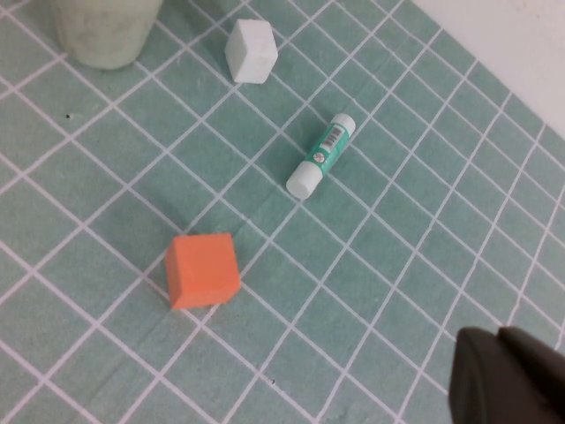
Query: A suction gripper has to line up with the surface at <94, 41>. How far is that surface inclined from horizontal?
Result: About 82°.
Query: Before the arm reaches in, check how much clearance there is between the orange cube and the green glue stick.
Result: About 8.2 centimetres.
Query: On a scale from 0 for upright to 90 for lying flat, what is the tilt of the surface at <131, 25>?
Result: About 8°.
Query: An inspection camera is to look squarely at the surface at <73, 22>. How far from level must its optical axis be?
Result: About 8°.
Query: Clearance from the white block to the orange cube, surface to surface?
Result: About 14.4 centimetres.
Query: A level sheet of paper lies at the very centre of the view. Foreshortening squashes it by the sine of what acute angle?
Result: About 57°.
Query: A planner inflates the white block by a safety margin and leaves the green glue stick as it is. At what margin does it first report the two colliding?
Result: About 6.1 centimetres.
